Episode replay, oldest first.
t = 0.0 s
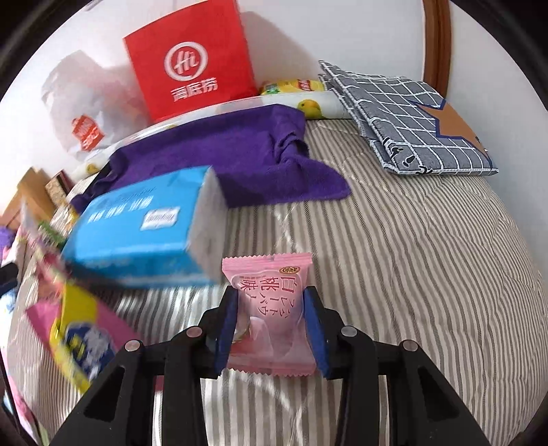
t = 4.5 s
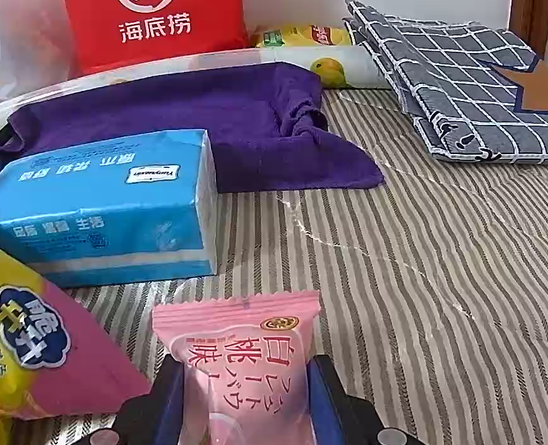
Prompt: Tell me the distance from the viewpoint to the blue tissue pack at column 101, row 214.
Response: 17.8 cm

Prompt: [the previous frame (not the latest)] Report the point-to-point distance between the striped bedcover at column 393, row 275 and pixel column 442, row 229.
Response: 8.5 cm

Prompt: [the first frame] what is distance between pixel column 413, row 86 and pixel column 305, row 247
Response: 43.9 cm

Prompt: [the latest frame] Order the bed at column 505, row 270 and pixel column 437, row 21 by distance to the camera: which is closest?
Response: the bed at column 505, row 270

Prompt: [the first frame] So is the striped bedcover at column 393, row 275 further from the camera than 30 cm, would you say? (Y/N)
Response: N

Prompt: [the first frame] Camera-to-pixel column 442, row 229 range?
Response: 15.6 cm

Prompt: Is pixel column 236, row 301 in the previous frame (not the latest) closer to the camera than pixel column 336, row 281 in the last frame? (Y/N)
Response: Y

